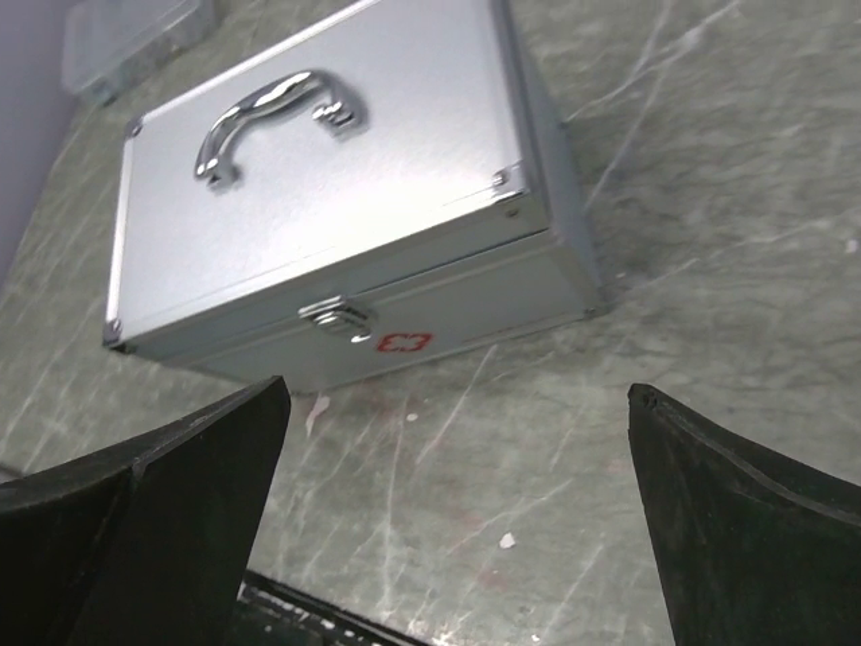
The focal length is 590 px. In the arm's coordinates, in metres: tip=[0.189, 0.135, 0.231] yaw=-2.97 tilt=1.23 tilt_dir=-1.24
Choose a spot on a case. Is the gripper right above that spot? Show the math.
Case: pixel (355, 236)
Spot straight below the gripper: (626, 464)
Offset right in the image ≈ -0.083 m
Offset up in the image ≈ 0.091 m
Image right, in the arm's axes = (cos(yaw), sin(yaw)) = (cos(-2.97), sin(-2.97)) = (-0.985, -0.171)
Image up, in the arm's axes = (-sin(yaw), cos(yaw)) = (0.171, -0.985)
Move = offset right · image right + offset up · image up = -0.083 · (-0.985, -0.171) + 0.091 · (0.171, -0.985) = (0.097, -0.075) m
Target = tip + move = (0.189, 0.135) + (0.097, -0.075) = (0.286, 0.060) m
Length of the move = √(0.097² + (-0.075)²) = 0.123 m
Lined up (within 0.02 m)? 0.123 ≥ 0.02, so no
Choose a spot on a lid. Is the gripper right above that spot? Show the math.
Lid: pixel (374, 174)
Spot straight below the gripper: (626, 464)
Offset right in the image ≈ -0.074 m
Offset up in the image ≈ 0.121 m
Image right, in the arm's axes = (cos(yaw), sin(yaw)) = (cos(-2.97), sin(-2.97)) = (-0.985, -0.171)
Image up, in the arm's axes = (-sin(yaw), cos(yaw)) = (0.171, -0.985)
Move = offset right · image right + offset up · image up = -0.074 · (-0.985, -0.171) + 0.121 · (0.171, -0.985) = (0.094, -0.107) m
Target = tip + move = (0.189, 0.135) + (0.094, -0.107) = (0.283, 0.028) m
Length of the move = √(0.094² + (-0.107)²) = 0.142 m
Lined up (within 0.02 m)? 0.142 ≥ 0.02, so no
